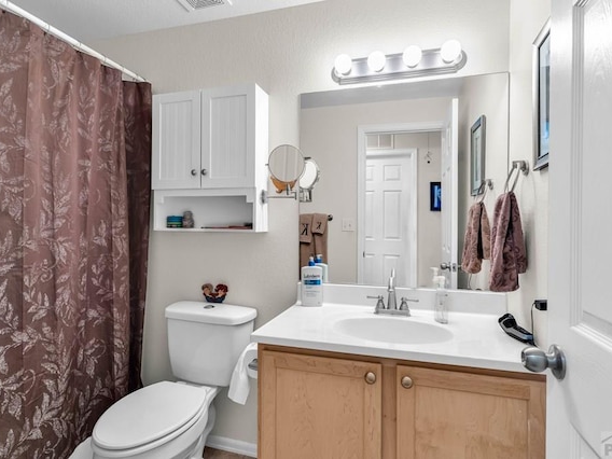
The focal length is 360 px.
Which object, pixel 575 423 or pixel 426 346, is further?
pixel 426 346

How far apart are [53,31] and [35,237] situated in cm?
83

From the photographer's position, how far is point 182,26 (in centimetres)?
196

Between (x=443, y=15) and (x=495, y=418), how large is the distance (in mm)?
1602

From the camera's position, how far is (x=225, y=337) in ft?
5.64

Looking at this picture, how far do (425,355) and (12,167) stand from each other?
1.62 meters

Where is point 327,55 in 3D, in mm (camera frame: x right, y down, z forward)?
(103, -854, 1747)

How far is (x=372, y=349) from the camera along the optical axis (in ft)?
3.79

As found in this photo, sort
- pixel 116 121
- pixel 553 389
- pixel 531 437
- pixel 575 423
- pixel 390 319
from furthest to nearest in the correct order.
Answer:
1. pixel 116 121
2. pixel 390 319
3. pixel 531 437
4. pixel 553 389
5. pixel 575 423

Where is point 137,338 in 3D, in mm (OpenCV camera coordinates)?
(-957, 621, 1998)

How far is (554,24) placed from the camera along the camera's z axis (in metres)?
0.78

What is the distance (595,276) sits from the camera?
592 mm

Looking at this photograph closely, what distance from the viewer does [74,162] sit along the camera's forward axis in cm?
155

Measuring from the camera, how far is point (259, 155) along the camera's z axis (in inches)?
68.0

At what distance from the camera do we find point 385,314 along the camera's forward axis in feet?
5.16

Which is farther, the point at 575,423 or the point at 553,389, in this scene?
the point at 553,389

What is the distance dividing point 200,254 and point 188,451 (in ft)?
3.05

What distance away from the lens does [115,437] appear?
4.19 ft

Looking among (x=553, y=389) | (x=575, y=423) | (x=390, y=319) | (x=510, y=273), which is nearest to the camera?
(x=575, y=423)

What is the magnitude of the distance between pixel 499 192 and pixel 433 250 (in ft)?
1.21

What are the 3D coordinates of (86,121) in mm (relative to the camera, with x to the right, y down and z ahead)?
(-1010, -499, 1615)

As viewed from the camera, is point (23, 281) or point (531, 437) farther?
point (23, 281)

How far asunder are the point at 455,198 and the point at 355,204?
45 centimetres
